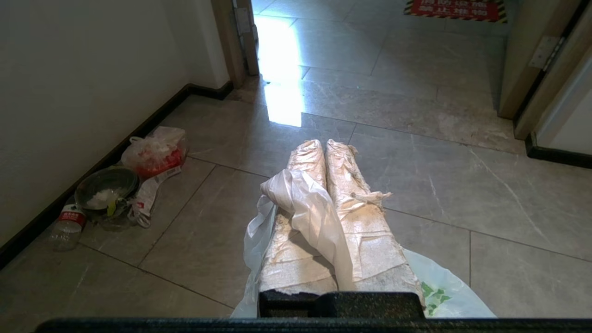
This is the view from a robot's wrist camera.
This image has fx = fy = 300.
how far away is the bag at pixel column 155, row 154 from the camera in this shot 986 mm.
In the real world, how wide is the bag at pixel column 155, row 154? Approximately 140 mm.
